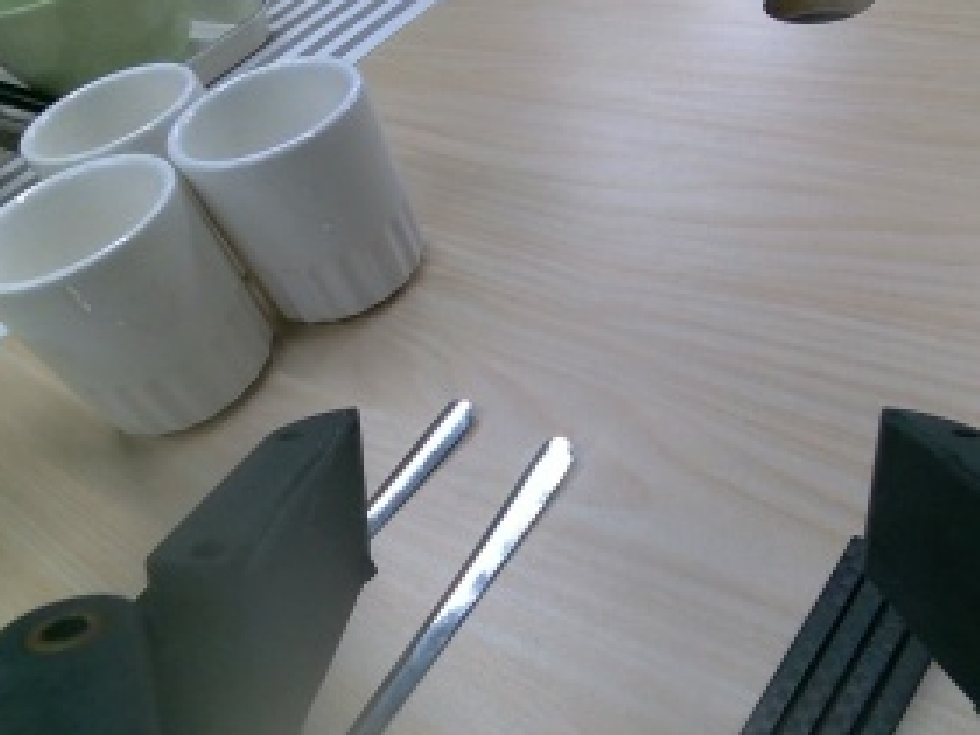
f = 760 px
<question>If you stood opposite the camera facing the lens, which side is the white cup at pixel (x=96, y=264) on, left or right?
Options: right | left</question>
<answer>right</answer>
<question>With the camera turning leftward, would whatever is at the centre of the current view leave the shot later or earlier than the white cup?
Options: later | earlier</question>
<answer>earlier</answer>
